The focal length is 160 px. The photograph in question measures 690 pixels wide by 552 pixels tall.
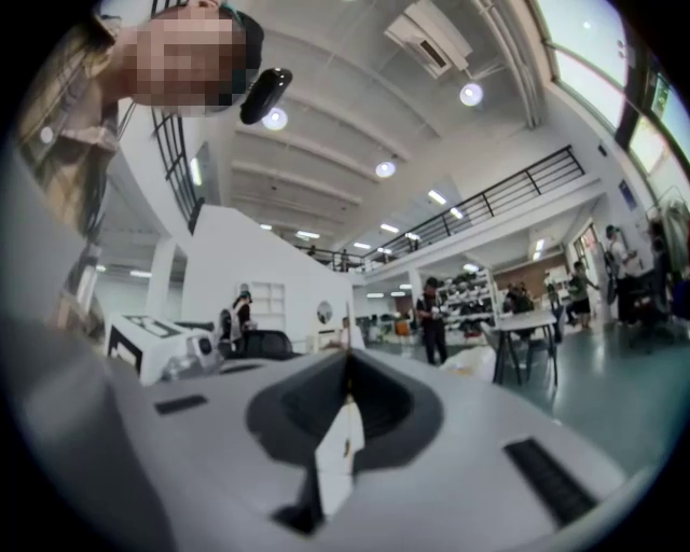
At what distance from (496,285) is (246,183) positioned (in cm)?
1149.9

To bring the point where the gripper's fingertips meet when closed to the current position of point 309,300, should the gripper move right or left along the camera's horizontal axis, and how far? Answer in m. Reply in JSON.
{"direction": "left", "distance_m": 0.916}

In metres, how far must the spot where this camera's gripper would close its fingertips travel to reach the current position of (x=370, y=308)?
7.980

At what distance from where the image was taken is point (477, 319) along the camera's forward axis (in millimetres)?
3205

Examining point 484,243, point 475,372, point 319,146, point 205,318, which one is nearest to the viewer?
point 475,372

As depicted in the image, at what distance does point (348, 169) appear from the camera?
546.1 cm

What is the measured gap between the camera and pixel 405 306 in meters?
7.917

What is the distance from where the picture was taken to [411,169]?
16.320ft

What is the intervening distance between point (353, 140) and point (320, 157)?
4.071ft

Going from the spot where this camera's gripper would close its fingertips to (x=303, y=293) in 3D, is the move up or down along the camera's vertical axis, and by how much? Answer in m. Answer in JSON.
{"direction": "down", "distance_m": 0.437}

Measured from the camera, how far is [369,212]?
677.7 centimetres

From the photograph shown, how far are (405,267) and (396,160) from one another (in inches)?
155.26

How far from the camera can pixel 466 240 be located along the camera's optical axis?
3.385 metres

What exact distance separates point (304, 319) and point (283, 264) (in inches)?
51.46

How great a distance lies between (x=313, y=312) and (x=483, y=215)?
15.604 ft

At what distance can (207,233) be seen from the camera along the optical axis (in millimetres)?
2567

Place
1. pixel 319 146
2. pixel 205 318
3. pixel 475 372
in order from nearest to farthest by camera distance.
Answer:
pixel 475 372
pixel 205 318
pixel 319 146

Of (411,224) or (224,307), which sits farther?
(411,224)

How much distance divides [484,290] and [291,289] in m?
4.401

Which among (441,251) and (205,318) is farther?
(441,251)

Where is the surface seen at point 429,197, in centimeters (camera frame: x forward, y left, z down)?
(582.0, -318.8, -299.5)

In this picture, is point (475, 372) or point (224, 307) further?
point (224, 307)

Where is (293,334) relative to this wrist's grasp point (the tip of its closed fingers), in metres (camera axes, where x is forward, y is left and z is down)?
(3.007, 1.159, 1.240)

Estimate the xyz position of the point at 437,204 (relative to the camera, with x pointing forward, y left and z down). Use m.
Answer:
(6.181, -3.722, -2.914)

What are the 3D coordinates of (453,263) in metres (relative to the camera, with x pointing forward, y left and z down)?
(4.620, -3.251, -0.269)

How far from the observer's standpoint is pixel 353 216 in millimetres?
7650

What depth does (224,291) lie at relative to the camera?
8.317 feet
